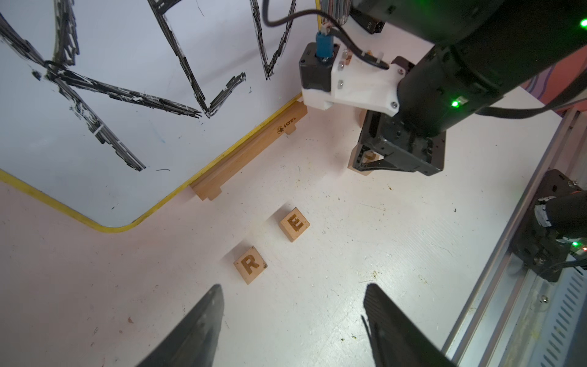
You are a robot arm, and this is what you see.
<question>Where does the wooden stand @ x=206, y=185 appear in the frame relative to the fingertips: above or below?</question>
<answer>above</answer>
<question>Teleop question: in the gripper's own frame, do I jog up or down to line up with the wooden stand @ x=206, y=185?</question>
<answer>down</answer>
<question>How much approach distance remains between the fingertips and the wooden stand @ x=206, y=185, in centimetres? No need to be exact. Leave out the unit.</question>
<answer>16</answer>
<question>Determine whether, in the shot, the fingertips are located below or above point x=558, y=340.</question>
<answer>above</answer>
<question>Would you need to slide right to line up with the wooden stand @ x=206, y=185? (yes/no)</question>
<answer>no</answer>
